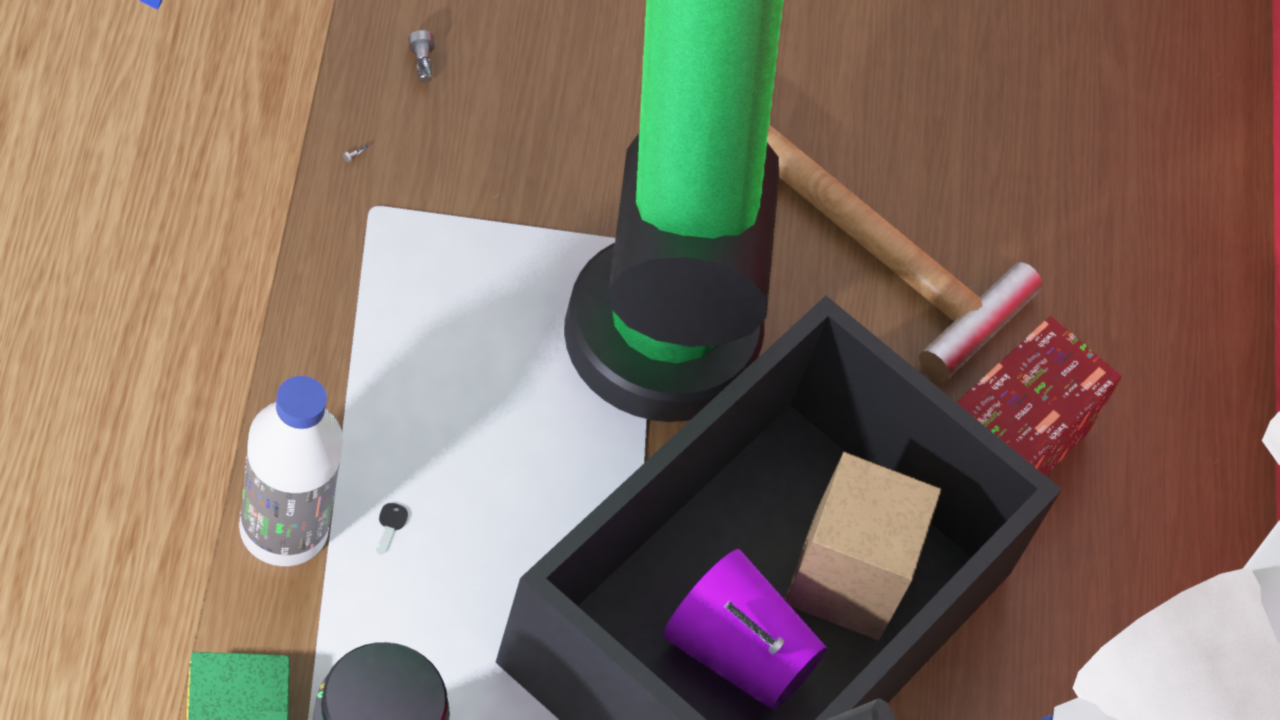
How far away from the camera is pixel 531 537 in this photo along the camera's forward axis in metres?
1.904

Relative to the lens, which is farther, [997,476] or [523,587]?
[997,476]

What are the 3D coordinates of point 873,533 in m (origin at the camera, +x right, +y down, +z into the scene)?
(0.149, 0.111, 1.841)

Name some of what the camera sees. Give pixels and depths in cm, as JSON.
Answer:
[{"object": "box", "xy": [862, 546], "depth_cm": 183.5}, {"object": "key", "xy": [390, 523], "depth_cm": 188.8}]

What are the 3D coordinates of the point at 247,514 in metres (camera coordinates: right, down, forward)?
(-0.249, 0.098, 1.835)

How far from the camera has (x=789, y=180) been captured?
2077 millimetres

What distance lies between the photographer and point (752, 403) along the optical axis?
6.189ft

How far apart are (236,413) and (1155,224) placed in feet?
3.482

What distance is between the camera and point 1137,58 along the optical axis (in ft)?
7.253

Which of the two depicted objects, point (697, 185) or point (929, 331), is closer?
point (697, 185)

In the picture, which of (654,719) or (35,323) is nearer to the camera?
(654,719)

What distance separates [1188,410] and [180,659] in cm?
106.8

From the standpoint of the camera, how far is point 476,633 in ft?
6.104

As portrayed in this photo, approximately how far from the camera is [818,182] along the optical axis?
6.782 ft

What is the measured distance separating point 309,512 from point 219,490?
3.283 feet

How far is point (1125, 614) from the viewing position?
1.952 metres

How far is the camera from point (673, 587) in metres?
1.899

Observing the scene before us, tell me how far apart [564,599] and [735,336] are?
23.7 cm
